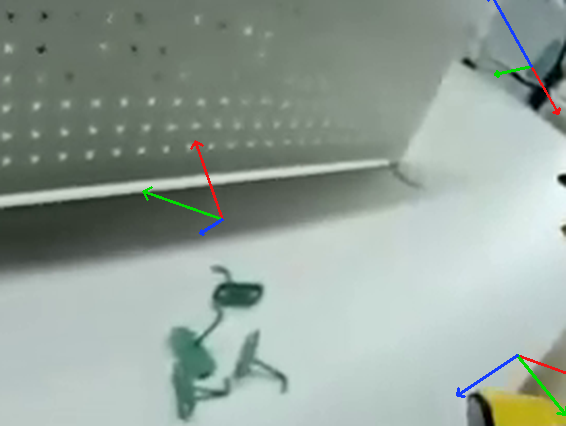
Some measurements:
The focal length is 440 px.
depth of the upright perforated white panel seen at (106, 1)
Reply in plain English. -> The range from the camera to the upright perforated white panel seen at (106, 1) is 28.2cm.
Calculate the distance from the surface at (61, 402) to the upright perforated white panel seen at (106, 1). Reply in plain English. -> distance from the surface at (61, 402) to the upright perforated white panel seen at (106, 1) is roughly 28.8cm
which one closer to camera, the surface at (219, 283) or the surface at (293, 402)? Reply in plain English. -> Measured from the camera, the closer of the surface at (219, 283) and the surface at (293, 402) is the surface at (293, 402).
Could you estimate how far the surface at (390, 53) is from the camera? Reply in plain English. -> Relative to the camera, the surface at (390, 53) sits at a depth of 51.3cm.
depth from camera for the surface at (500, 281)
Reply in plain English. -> The distance from the camera to the surface at (500, 281) is 55.0cm.
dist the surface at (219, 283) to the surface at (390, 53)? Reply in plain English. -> distance from the surface at (219, 283) to the surface at (390, 53) is roughly 34.8cm
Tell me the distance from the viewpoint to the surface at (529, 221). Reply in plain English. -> The surface at (529, 221) appears at a camera distance of 75.2cm.
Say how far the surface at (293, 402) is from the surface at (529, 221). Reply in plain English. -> Between the surface at (293, 402) and the surface at (529, 221), the distance is 65.1cm.
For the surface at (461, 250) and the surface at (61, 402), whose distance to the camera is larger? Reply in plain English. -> In this photo, of the surface at (461, 250) and the surface at (61, 402), the more distant one is the surface at (461, 250).
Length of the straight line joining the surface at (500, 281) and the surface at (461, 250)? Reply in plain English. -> Straight-line distance, the surface at (500, 281) to the surface at (461, 250): 7.3cm.
